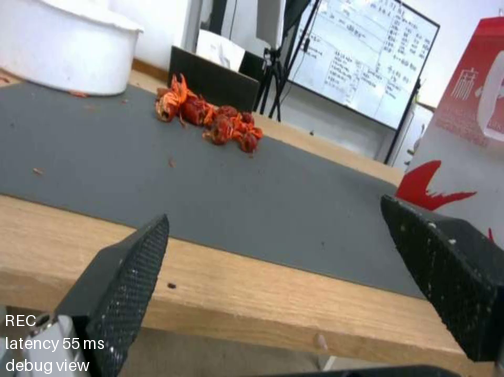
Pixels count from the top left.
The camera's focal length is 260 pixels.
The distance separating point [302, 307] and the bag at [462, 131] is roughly 17 inches.
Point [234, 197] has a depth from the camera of 12 inches.
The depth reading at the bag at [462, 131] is 18 inches.
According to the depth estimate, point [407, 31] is 103 inches from the camera.
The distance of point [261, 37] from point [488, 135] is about 51 inches.
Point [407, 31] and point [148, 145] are 122 inches apart.
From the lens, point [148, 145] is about 13 inches away.
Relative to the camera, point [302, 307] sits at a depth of 8 inches.
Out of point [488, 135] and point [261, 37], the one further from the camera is point [261, 37].
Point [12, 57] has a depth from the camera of 13 inches.
